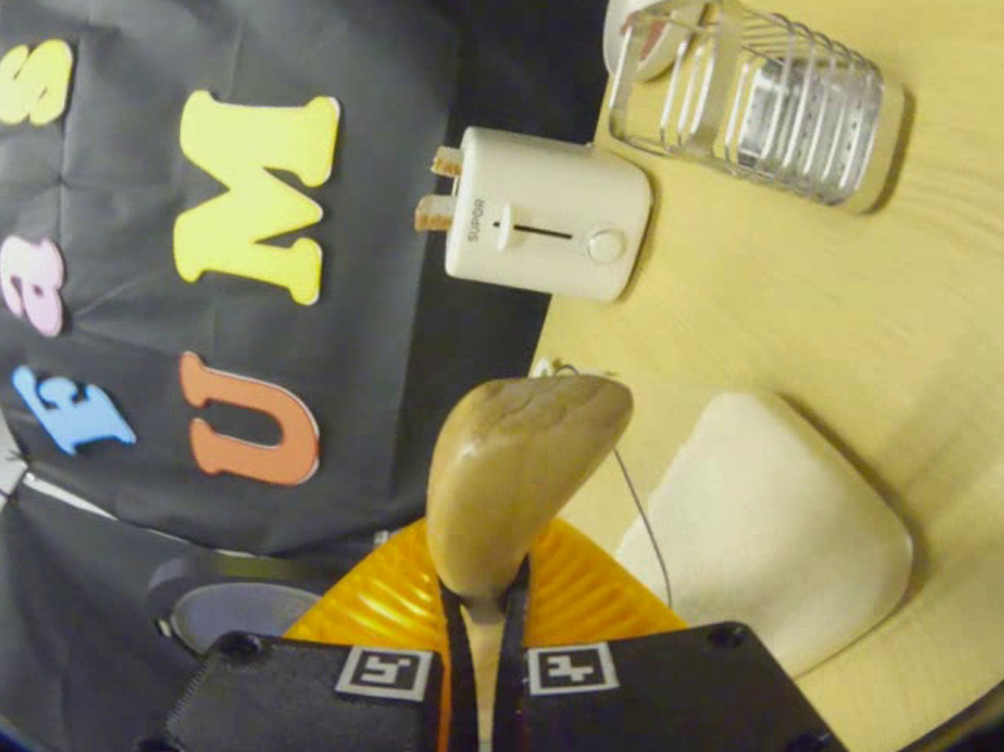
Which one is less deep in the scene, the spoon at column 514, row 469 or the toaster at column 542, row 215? spoon
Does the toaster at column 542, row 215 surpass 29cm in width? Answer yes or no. No
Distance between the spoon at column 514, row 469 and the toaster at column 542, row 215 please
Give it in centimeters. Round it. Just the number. 32
